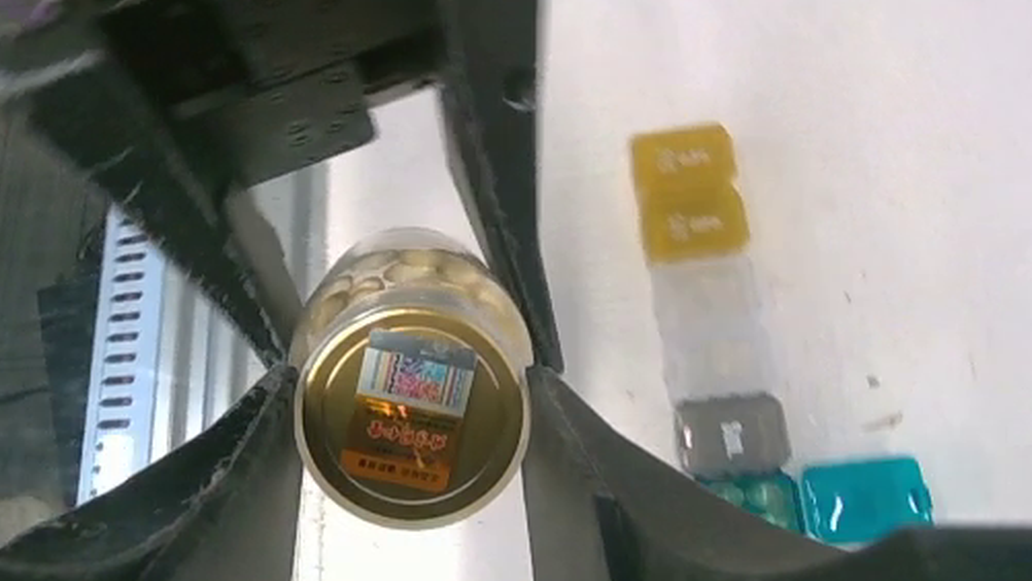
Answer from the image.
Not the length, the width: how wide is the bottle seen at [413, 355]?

~3.7 centimetres

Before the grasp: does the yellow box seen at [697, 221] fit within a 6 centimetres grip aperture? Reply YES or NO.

YES

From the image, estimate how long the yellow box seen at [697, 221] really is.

~4.2 centimetres

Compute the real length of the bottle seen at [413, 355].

~5.8 centimetres

